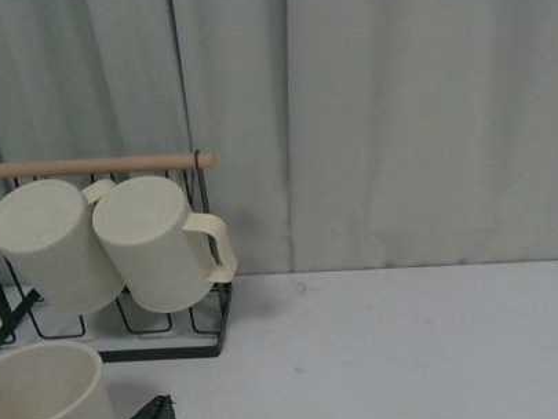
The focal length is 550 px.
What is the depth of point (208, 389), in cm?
48.5
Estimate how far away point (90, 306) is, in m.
0.482
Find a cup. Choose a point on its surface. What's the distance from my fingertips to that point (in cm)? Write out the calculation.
Where the fingertips would meet: at (374, 398), depth ≈ 10.0 cm
Cup: at (148, 228), depth ≈ 42.2 cm
Ahead = object depth - fingertip depth = 42.2 - 10.0 = 32.2 cm
Right of the fingertips ≈ -14.9 cm
Down from the fingertips ≈ -5.9 cm
Distance = sqrt(ahead^2 + right^2 + down^2) = sqrt(32.2^2 + (-14.9)^2 + (-5.9)^2) = 36.0 cm
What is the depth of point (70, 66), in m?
0.490
